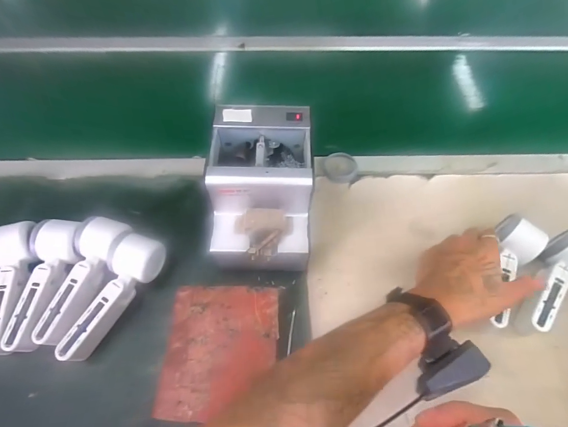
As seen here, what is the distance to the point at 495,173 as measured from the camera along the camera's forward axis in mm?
515

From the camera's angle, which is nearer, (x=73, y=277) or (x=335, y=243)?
(x=73, y=277)

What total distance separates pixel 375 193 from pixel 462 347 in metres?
0.26

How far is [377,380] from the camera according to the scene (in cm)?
28.0

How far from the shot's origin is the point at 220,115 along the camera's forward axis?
1.292 feet

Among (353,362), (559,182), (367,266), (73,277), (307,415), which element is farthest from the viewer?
(559,182)

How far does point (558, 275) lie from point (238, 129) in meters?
0.45

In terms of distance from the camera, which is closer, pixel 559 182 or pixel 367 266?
pixel 367 266

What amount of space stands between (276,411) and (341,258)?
26.4 centimetres

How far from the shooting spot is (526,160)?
21.17 inches

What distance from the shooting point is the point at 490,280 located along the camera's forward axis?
1.147 feet

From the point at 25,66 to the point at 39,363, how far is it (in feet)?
3.26

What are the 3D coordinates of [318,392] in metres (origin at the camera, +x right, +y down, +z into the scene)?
(0.026, 0.137, 0.245)

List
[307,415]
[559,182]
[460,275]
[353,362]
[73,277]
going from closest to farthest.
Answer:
[307,415], [353,362], [460,275], [73,277], [559,182]

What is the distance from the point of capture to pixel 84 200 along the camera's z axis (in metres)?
0.47

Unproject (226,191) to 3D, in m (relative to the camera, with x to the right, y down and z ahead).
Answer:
(-0.065, -0.025, 0.363)

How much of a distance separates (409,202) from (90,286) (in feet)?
1.54

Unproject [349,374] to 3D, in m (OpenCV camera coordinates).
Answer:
(0.054, 0.135, 0.266)

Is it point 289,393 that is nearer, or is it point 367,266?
point 289,393

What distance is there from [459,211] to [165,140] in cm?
138.1

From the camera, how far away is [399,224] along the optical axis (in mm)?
492

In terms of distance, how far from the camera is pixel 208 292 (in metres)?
0.40

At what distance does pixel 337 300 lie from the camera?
43.8 cm
